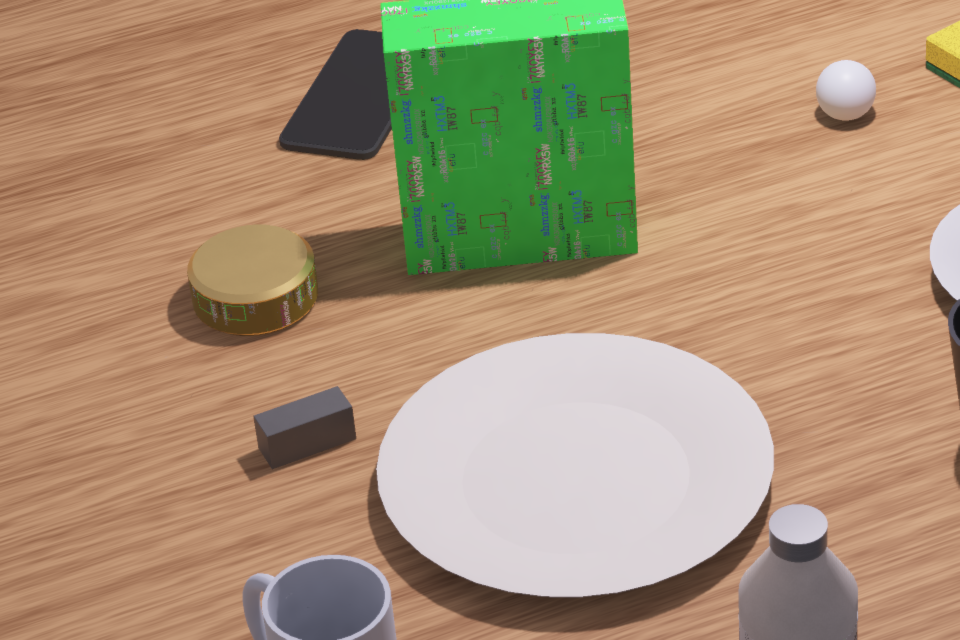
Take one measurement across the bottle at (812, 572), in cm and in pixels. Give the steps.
Actual span ≈ 5.5 cm
Endpoints: (745, 572), (850, 572)
Span in the image = 850 - 745 = 105 px
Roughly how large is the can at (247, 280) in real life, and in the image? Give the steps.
Actual span ≈ 8.4 cm
Endpoints: (190, 290), (315, 269)
Span in the image = sqrt((315 - 190)^2 + (290 - 269)^2) = 127 px
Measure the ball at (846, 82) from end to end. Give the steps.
Actual span ≈ 4.2 cm
Endpoints: (846, 60), (846, 119)
Span in the image = 119 - 60 = 59 px
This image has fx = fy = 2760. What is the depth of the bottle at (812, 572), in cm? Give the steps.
Distance = focal length * actual span / span in the image = 2760 * 5.5 / 105 = 144.6 cm
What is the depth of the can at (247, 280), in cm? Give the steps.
Distance = focal length * actual span / span in the image = 2760 * 8.4 / 127 = 182.6 cm
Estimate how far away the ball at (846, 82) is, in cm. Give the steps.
Distance = focal length * actual span / span in the image = 2760 * 4.2 / 59 = 196.5 cm
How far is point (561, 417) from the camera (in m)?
1.735
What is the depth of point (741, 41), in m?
2.065
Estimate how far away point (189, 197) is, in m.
1.958
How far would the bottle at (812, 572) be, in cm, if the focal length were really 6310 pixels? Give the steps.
Distance = focal length * actual span / span in the image = 6310 * 5.5 / 105 = 330.5 cm
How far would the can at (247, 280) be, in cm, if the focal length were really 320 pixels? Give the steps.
Distance = focal length * actual span / span in the image = 320 * 8.4 / 127 = 21.2 cm
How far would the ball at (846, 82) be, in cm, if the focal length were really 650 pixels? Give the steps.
Distance = focal length * actual span / span in the image = 650 * 4.2 / 59 = 46.3 cm
